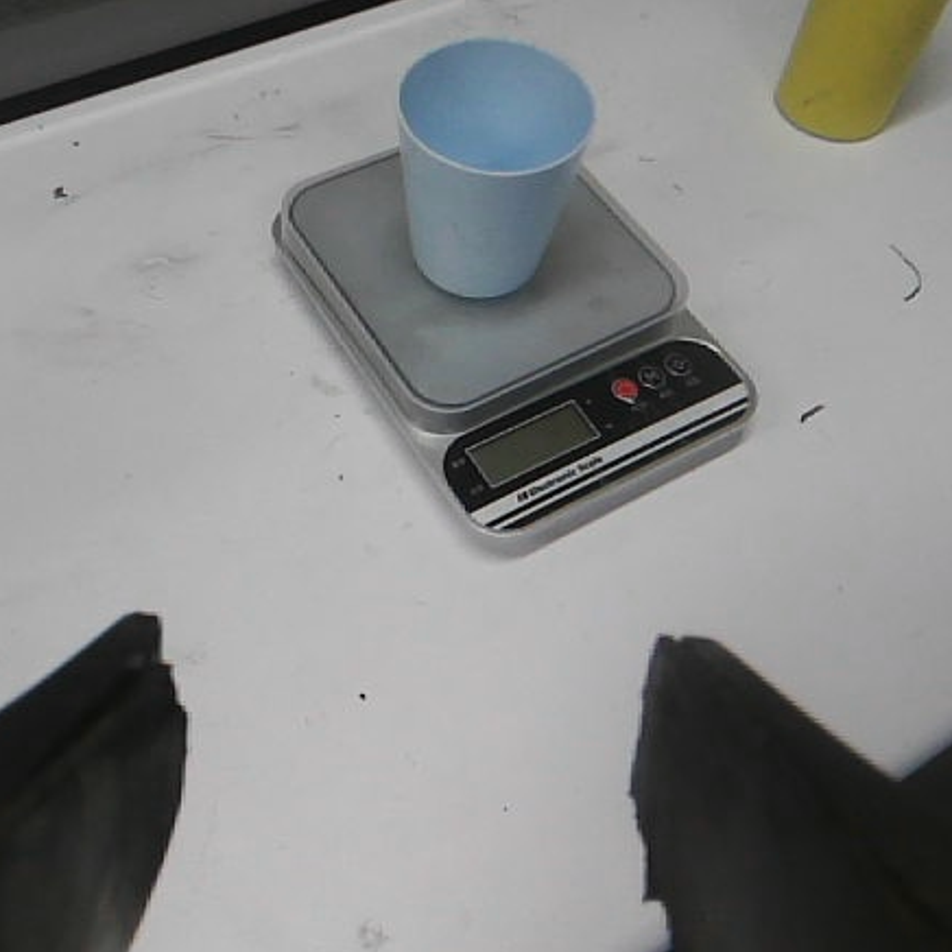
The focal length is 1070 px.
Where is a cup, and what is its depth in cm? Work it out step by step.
Location: (496, 110)
Endpoints: (496, 40), (496, 295)
Span in pixels = 295 − 40 = 255 px
Actual span ≈ 10.0 cm
Depth = focal length × actual span ÷ span in pixels = 1070 × 10.0 ÷ 255 = 42.0 cm
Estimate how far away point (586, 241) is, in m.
0.48
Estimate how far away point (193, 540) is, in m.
0.43
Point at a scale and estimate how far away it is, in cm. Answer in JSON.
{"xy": [549, 402], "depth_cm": 45.2}
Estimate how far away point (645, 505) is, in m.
0.45
